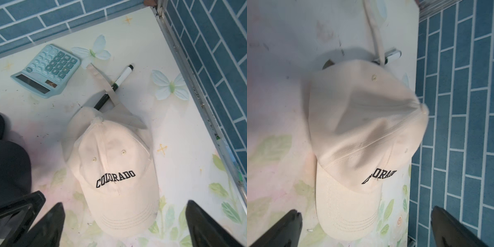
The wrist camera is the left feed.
Q: Hey, is the hand aimed at the marker at (x=123, y=74) to within about 2cm?
A: no
Q: Would the gripper have to move left or right to meet the cream COLORADO baseball cap at (x=114, y=171)?
A: left
Q: What's the approach-axis offset to the cream COLORADO baseball cap at (x=114, y=171) from the fingertips?
A: ~14.0cm
Q: I want to know how far the marker at (x=123, y=74) is from the camera.
A: ~38.3cm
